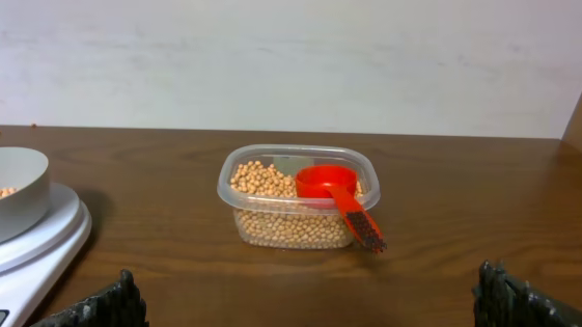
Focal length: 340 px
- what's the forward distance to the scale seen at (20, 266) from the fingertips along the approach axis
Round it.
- roughly 15 centimetres
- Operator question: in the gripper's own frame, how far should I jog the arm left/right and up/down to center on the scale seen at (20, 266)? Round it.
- left by 24 centimetres, down by 11 centimetres
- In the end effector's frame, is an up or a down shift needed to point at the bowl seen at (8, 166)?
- down
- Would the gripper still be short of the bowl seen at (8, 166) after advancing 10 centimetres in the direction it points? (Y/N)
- Y
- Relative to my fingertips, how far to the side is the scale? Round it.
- left by 24 centimetres
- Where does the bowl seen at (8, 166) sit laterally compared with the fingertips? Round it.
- left by 29 centimetres
